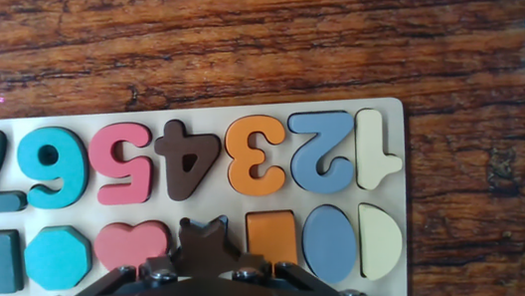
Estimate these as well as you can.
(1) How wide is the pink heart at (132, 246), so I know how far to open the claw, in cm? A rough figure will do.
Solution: 2
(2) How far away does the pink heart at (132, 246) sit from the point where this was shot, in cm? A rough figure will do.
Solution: 25
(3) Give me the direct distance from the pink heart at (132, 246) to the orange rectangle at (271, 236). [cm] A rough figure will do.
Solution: 8
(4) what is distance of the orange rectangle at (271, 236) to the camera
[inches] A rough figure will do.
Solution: 10
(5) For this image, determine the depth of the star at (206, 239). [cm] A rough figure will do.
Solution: 22
